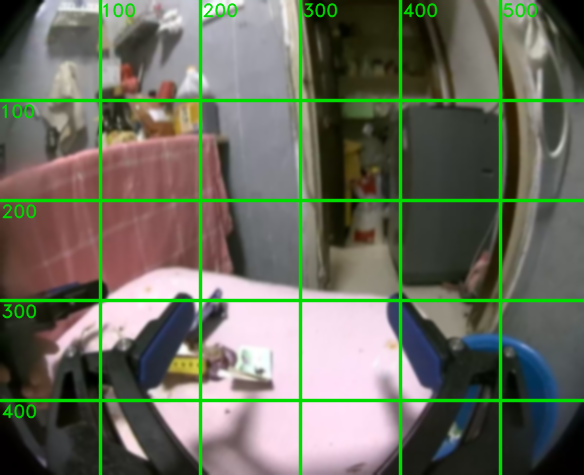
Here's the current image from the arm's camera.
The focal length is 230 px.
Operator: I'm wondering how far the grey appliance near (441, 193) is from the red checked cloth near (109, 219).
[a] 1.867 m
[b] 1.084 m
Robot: [b] 1.084 m
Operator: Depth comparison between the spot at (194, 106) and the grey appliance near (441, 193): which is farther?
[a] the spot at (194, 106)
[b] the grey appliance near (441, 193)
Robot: [b] the grey appliance near (441, 193)
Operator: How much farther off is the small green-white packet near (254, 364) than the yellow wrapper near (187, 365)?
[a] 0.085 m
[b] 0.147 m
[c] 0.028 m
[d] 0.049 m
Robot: [c] 0.028 m
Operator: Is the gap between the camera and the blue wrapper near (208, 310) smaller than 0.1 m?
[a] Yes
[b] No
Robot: [b] No
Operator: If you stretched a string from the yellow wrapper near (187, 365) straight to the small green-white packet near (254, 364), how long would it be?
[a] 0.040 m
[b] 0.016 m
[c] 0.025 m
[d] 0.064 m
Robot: [d] 0.064 m
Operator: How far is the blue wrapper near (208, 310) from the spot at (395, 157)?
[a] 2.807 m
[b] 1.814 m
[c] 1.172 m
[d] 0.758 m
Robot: [c] 1.172 m
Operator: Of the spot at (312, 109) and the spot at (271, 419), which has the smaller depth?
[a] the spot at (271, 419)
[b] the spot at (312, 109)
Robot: [a] the spot at (271, 419)
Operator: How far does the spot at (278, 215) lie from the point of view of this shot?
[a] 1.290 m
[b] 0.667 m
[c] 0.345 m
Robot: [b] 0.667 m
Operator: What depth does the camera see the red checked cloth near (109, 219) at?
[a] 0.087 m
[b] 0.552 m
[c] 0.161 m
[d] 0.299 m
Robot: [d] 0.299 m
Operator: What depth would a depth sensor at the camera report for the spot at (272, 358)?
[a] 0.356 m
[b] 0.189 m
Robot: [b] 0.189 m
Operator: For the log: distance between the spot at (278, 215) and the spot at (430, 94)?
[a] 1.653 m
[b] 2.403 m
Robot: [a] 1.653 m
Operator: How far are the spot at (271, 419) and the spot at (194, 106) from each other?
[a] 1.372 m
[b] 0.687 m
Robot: [b] 0.687 m
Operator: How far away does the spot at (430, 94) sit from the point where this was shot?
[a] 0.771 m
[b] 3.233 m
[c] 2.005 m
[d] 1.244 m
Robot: [d] 1.244 m
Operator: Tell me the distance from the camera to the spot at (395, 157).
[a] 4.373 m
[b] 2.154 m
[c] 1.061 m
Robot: [c] 1.061 m
